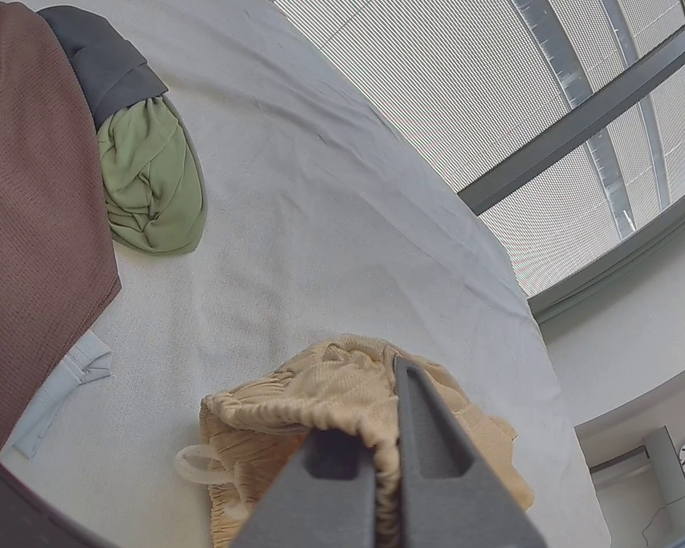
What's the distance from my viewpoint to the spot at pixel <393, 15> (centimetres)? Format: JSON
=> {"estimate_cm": 82.6}
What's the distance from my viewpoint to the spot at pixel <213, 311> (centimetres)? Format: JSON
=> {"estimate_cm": 24.5}
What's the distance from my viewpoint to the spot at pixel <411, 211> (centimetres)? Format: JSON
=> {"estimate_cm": 69.1}
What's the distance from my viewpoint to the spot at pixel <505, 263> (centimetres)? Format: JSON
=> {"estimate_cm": 132.0}
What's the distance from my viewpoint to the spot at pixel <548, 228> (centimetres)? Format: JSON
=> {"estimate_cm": 145.7}
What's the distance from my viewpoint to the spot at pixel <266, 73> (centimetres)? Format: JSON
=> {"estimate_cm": 47.7}
